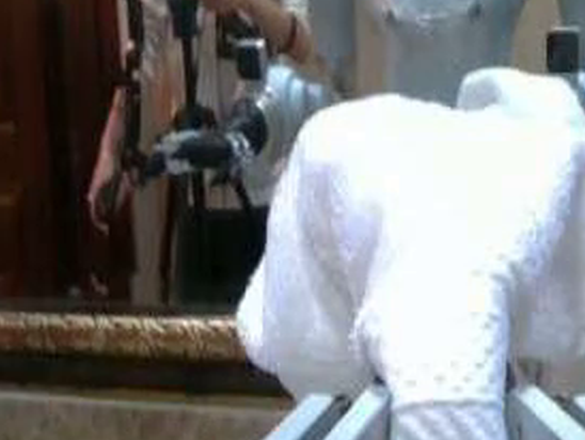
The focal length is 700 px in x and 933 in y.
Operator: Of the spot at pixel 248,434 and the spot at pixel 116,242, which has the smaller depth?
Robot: The spot at pixel 248,434
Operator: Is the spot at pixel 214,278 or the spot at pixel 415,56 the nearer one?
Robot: The spot at pixel 415,56
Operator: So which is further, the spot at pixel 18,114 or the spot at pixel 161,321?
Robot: The spot at pixel 18,114
